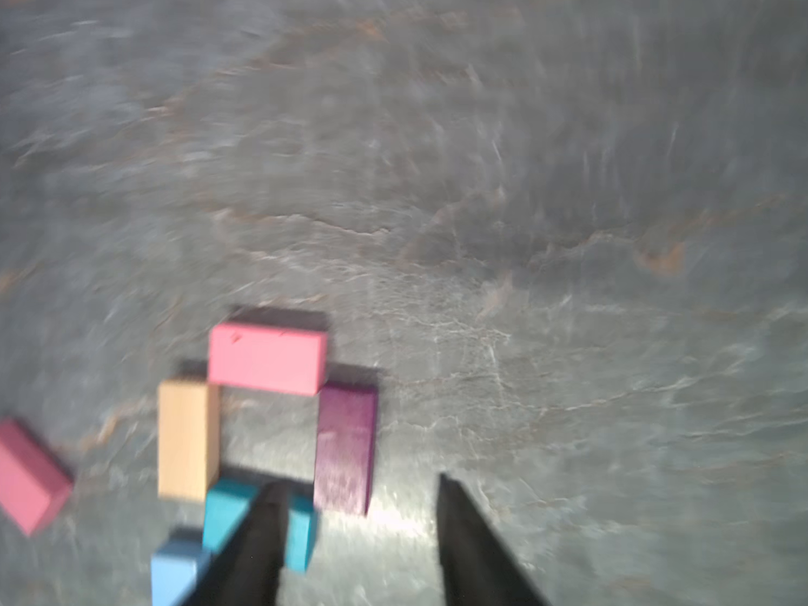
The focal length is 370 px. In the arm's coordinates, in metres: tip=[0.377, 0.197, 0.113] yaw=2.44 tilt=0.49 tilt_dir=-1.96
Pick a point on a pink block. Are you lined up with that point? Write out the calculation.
Pink block: pixel (15, 471)
Where the gripper would land: (389, 403)
Gap right in the image ~ -0.222 m
Gap up in the image ~ -0.045 m
Image right, in the arm's axes = (cos(yaw), sin(yaw)) = (cos(2.44), sin(2.44)) = (-0.764, 0.645)
Image up, in the arm's axes = (-sin(yaw), cos(yaw)) = (-0.645, -0.764)
Move = gap right * image right + gap up * image up = -0.222 * (-0.764, 0.645) + (-0.045) * (-0.645, -0.764) = (0.199, -0.109) m
Goal = tip + move = (0.377, 0.197) + (0.199, -0.109) = (0.576, 0.088) m
Distance to move = sqrt(0.199**2 + (-0.109)**2) = 0.227 m
Lined up (within 0.02 m)? 0.227 >= 0.02, so no
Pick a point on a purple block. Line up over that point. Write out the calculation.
Purple block: pixel (346, 427)
Where the gripper would land: (389, 403)
Gap right in the image ~ -0.021 m
Gap up in the image ~ -0.009 m
Image right, in the arm's axes = (cos(yaw), sin(yaw)) = (cos(2.44), sin(2.44)) = (-0.764, 0.645)
Image up, in the arm's axes = (-sin(yaw), cos(yaw)) = (-0.645, -0.764)
Move = gap right * image right + gap up * image up = -0.021 * (-0.764, 0.645) + (-0.009) * (-0.645, -0.764) = (0.022, -0.007) m
Goal = tip + move = (0.377, 0.197) + (0.022, -0.007) = (0.399, 0.190) m
Distance to move = sqrt(0.022**2 + (-0.007)**2) = 0.023 m
Lined up before moving (within 0.02 m)? 0.023 >= 0.02, so no
